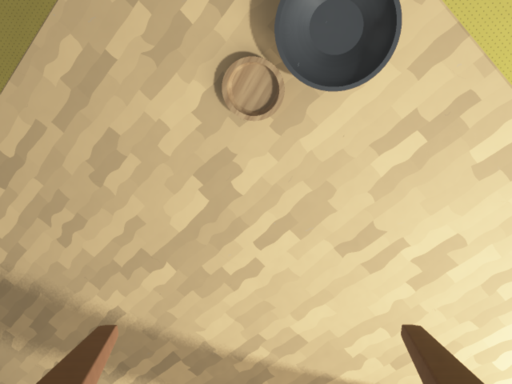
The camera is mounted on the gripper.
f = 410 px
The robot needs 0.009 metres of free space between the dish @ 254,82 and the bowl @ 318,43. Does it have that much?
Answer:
yes
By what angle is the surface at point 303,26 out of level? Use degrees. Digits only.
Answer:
39
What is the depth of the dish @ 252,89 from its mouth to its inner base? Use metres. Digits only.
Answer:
0.008
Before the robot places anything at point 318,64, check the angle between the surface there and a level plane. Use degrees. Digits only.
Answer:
41
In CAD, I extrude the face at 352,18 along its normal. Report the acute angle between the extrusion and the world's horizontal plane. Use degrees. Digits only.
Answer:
90
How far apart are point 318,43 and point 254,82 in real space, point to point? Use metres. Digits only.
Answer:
0.067
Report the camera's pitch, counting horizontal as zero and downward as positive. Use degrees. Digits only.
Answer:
64
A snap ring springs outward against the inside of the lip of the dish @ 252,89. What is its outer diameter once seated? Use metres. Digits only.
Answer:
0.049
